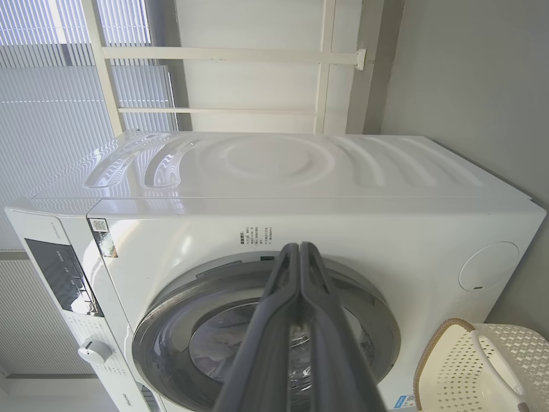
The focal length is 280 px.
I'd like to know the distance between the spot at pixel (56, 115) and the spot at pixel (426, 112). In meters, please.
1.417

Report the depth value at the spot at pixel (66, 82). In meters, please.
1.135

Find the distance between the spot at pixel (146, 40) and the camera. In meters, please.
1.017

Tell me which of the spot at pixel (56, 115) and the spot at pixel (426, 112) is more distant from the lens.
spot at pixel (56, 115)

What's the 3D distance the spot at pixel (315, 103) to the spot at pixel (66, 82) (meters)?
1.006

